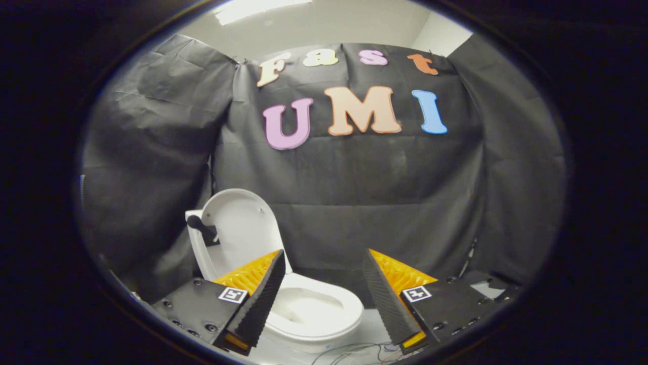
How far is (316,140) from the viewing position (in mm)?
768

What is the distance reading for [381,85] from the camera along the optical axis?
692 mm

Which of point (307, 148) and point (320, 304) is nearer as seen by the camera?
point (320, 304)

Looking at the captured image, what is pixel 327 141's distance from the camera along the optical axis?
0.758m

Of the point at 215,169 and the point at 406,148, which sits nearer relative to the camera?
the point at 406,148

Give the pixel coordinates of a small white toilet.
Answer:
[324,324]

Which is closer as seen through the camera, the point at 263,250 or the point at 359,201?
the point at 263,250

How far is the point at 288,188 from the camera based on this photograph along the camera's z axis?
0.809 meters

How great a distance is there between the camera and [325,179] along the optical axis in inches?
30.76

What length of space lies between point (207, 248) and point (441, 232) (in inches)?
39.62

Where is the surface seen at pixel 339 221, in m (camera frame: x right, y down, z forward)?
(0.059, 0.177, 0.773)

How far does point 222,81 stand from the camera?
0.717 metres

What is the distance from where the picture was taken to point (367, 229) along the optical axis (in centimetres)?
75.4

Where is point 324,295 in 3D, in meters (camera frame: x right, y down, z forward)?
(-0.010, 0.432, 0.472)

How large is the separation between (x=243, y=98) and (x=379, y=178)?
3.307ft

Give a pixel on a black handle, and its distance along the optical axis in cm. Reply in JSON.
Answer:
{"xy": [202, 229], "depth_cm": 35.3}

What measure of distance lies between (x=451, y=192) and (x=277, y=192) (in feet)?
2.979

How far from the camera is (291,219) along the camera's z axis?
80.4 centimetres

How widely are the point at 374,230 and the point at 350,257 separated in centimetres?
19.8
